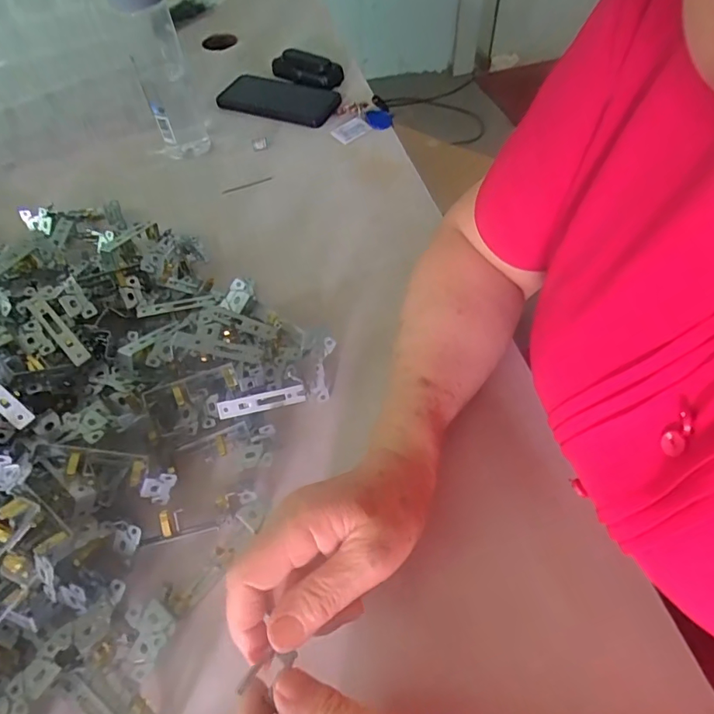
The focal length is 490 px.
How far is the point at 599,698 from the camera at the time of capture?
0.290 metres

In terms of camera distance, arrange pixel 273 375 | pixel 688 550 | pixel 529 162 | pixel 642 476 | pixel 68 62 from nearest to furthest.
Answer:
pixel 688 550 < pixel 642 476 < pixel 529 162 < pixel 273 375 < pixel 68 62

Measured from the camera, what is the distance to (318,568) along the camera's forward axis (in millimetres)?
264

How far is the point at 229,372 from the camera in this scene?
39.1 cm

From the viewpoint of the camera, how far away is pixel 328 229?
524 mm

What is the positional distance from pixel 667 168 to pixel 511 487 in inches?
9.01

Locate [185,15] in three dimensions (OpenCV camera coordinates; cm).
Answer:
(-29.1, -57.7, 82.4)

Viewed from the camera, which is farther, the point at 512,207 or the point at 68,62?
the point at 68,62

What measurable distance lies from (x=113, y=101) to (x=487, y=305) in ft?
1.933

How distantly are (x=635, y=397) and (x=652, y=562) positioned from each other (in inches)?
3.20

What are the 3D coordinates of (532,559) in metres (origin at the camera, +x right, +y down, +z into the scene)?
(0.122, 0.141, 0.339)

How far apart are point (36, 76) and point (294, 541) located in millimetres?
633

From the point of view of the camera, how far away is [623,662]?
0.992 feet

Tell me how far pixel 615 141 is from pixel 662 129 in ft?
0.084

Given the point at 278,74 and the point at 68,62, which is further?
the point at 278,74

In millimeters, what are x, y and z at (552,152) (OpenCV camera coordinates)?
(119, -124, 296)

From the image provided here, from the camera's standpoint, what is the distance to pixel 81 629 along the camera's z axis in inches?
11.57

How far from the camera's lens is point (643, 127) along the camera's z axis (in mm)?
229

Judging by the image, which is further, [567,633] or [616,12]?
[567,633]

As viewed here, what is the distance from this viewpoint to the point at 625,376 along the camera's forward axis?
0.244 metres

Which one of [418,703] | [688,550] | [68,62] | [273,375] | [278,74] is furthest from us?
[278,74]

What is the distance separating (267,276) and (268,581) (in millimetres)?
320

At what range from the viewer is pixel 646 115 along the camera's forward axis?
0.743 ft
